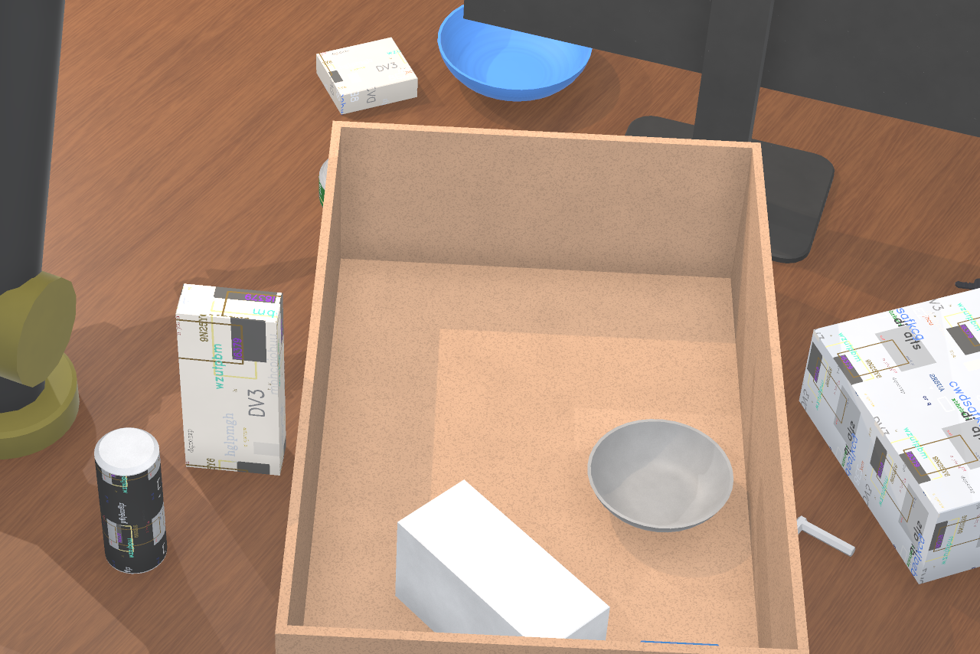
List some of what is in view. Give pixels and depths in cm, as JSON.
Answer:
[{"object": "box", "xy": [232, 378], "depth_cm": 196.2}]

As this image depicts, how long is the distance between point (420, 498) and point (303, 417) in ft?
0.67

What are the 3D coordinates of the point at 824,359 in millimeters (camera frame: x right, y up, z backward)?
(302, -29, -2067)

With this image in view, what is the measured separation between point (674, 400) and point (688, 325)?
0.336 feet

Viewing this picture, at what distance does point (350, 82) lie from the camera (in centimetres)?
240.5

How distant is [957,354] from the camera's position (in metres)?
2.06

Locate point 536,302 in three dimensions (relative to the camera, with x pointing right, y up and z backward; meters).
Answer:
(0.045, 0.023, -2.215)

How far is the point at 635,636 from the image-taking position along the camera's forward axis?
1.93 metres

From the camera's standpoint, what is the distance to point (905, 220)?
2331 millimetres

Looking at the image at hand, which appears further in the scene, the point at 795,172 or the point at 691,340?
the point at 795,172

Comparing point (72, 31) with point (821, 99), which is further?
point (72, 31)

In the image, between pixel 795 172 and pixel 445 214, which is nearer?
pixel 445 214

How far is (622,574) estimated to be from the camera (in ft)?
6.49

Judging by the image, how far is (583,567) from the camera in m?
1.98

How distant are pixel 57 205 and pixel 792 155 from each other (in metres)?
0.75

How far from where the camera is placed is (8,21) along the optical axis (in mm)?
1838

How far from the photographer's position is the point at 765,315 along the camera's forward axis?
1991 mm

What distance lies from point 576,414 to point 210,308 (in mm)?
382
